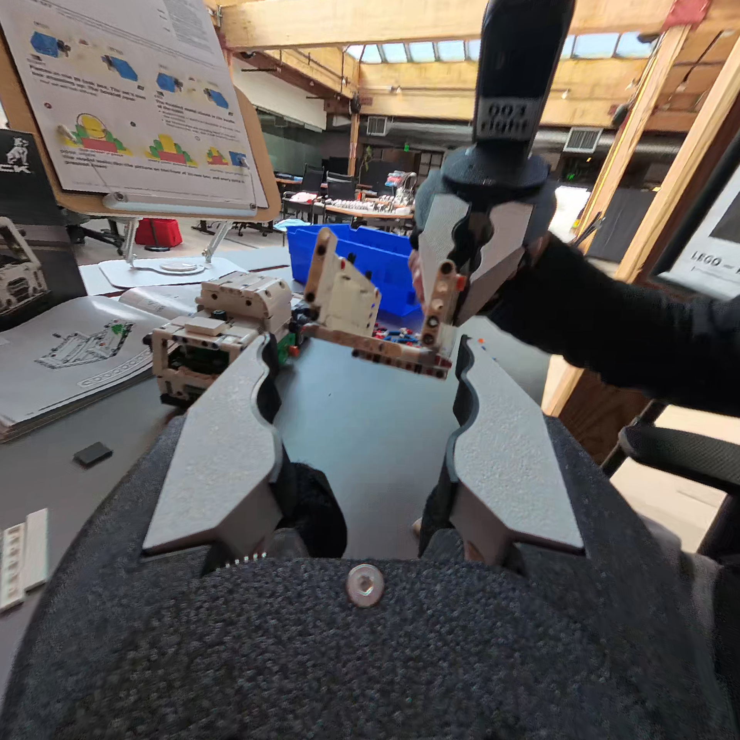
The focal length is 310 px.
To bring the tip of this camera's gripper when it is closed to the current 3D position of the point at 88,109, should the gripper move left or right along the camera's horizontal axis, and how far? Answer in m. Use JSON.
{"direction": "left", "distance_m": 0.369}

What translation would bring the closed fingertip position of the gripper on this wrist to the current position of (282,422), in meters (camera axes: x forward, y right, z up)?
(0.125, -0.079, -0.061)

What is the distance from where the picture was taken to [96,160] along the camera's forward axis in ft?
1.341

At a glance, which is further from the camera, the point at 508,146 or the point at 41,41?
the point at 41,41

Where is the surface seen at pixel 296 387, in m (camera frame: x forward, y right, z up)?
(0.325, -0.077, -0.018)

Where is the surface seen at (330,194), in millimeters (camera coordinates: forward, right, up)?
(4193, -528, 2366)

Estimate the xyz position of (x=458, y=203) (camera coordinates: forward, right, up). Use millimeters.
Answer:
(208, 60, 111)

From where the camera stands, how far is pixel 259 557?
0.239 ft

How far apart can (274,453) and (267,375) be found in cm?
3.6

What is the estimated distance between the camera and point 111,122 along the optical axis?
0.423 meters

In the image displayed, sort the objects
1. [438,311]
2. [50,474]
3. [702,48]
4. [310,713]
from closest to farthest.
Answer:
[310,713] → [438,311] → [50,474] → [702,48]

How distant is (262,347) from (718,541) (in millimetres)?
650

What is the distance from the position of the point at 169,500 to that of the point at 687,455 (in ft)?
1.768

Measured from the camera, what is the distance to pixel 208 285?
27.7 cm

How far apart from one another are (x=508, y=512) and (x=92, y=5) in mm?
747

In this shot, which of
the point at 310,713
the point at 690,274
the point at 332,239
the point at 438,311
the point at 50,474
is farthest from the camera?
the point at 690,274

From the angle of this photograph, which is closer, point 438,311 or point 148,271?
point 438,311

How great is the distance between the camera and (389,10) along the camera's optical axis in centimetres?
429.1

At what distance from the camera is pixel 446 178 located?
0.221m

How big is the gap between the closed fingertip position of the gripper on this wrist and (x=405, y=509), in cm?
13.3

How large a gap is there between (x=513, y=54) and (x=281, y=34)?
725.5 centimetres

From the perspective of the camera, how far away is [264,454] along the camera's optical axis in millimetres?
77

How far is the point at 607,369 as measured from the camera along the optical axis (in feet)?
1.082

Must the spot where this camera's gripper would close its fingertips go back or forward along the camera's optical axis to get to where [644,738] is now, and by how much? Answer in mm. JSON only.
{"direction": "back", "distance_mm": 116}

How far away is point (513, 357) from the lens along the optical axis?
461 millimetres

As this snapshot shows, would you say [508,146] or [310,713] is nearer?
[310,713]

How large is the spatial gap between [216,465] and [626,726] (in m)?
0.080
